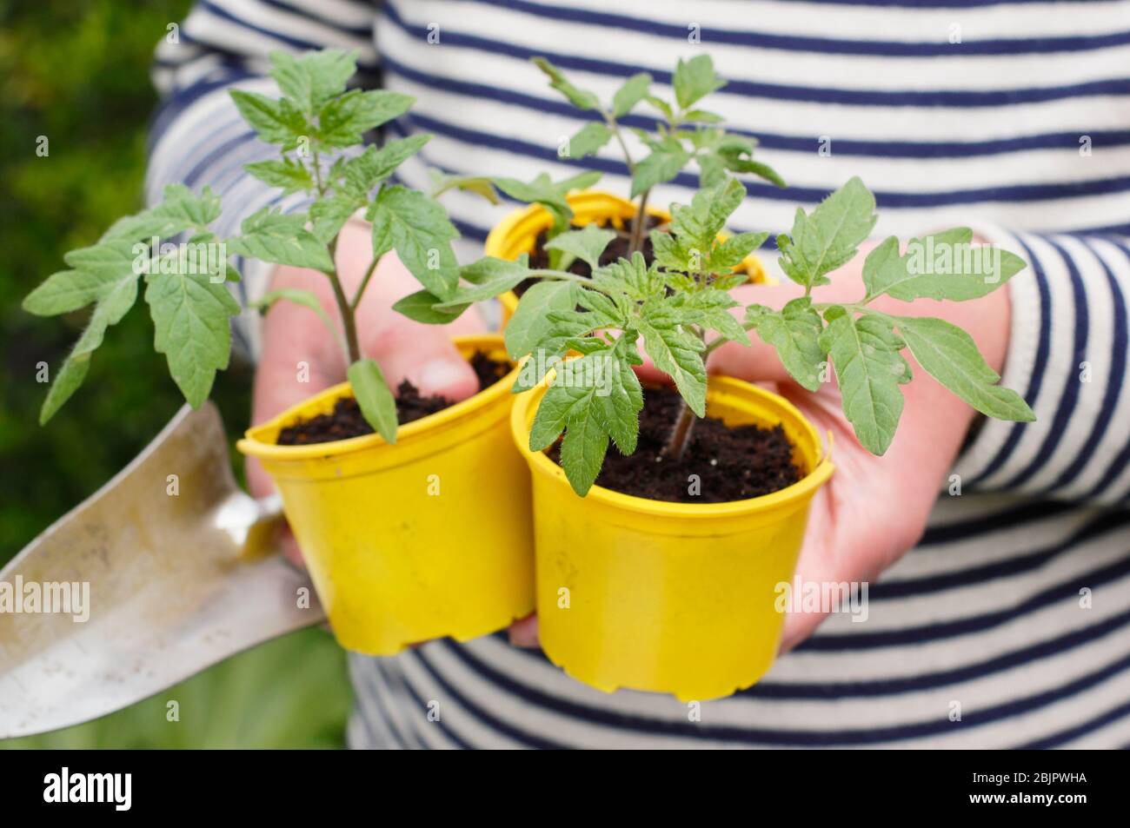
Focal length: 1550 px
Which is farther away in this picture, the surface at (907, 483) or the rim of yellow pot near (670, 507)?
The surface at (907, 483).
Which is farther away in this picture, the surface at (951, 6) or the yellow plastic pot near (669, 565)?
The surface at (951, 6).
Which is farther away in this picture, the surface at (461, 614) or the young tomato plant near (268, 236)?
The surface at (461, 614).
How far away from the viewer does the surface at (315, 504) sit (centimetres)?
47.9 cm.
